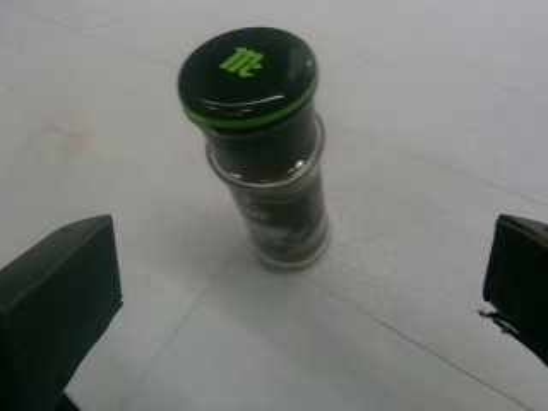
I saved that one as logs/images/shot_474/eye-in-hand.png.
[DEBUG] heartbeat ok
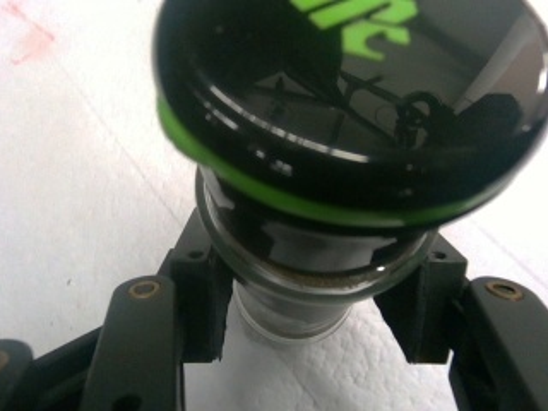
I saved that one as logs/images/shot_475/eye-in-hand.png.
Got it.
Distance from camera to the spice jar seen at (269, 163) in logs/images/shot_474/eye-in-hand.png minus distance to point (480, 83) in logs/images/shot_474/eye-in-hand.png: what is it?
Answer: My estimate is -4.6 in.
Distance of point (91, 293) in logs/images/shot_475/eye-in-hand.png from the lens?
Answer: Looks like 5.3 in.
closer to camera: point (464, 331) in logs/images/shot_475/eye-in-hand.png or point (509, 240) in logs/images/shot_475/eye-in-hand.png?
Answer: Point (464, 331) in logs/images/shot_475/eye-in-hand.png, I think.
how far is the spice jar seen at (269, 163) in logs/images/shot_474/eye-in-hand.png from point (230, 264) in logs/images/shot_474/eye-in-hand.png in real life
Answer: roughly 3.7 in
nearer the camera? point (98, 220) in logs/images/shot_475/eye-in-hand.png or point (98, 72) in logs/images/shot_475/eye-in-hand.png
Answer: Point (98, 220) in logs/images/shot_475/eye-in-hand.png is the nearer one.
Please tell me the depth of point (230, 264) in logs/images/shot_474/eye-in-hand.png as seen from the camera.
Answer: Somewhere near 7.7 in.
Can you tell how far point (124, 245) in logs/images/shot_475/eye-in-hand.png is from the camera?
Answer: It's 5.6 in away.
